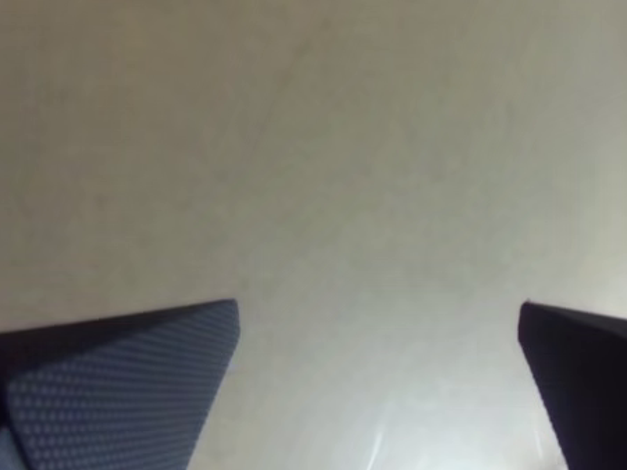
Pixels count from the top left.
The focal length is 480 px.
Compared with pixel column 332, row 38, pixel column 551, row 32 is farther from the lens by 8.5cm.
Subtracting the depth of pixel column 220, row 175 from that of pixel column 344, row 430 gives 7.0cm.
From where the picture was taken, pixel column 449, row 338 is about 27.4cm away.
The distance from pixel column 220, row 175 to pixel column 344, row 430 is 15.1cm.
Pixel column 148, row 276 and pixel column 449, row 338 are 18.4cm apart.
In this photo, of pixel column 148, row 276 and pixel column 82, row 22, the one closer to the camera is pixel column 82, row 22.
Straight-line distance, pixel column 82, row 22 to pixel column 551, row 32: 27.6cm.
